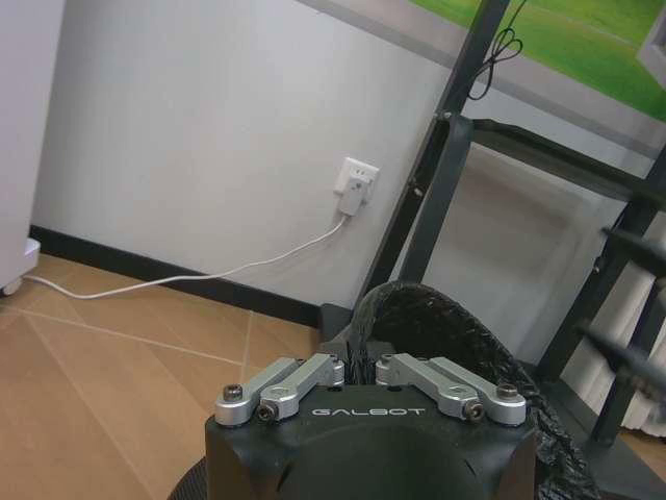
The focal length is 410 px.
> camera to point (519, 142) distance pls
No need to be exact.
26 inches.
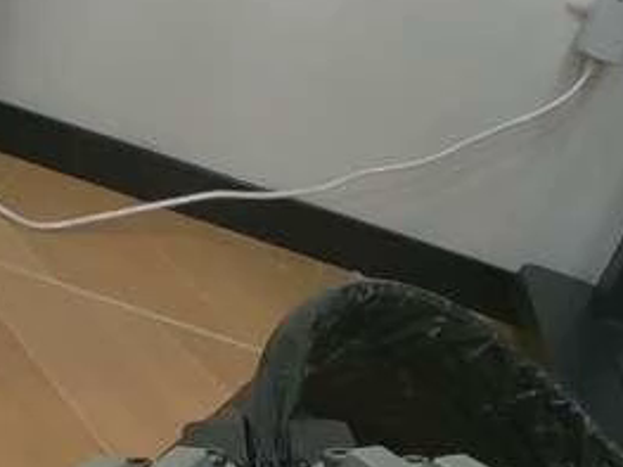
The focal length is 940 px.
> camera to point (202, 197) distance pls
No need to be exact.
39 inches.
